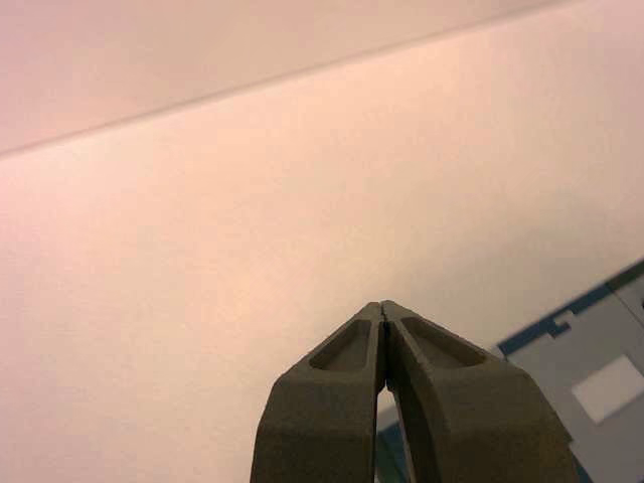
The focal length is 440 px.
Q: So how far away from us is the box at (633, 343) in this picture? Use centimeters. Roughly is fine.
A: Close to 28 cm.
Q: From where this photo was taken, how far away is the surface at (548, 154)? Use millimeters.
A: The depth is 463 mm.
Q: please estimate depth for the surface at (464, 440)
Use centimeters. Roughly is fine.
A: Looks like 7 cm.
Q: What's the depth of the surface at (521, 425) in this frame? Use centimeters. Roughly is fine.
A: It's 7 cm away.
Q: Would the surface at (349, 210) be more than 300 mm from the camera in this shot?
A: Yes.
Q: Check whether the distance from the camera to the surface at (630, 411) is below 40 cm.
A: Yes.
